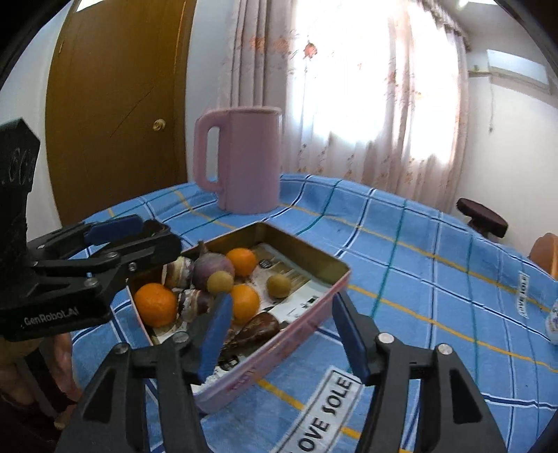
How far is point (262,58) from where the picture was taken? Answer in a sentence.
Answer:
In this image, the depth of point (262,58) is roughly 72.3 centimetres.
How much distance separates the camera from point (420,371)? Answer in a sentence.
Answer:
Point (420,371) has a depth from the camera of 5.8 centimetres.
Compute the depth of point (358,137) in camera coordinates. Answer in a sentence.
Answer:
Measured from the camera, point (358,137) is 112.9 centimetres away.
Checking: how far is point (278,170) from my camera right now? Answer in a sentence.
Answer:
The camera sees point (278,170) at a depth of 43.1 centimetres.
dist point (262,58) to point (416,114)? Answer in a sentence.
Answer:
From point (262,58) to point (416,114) it is 118.0 centimetres.
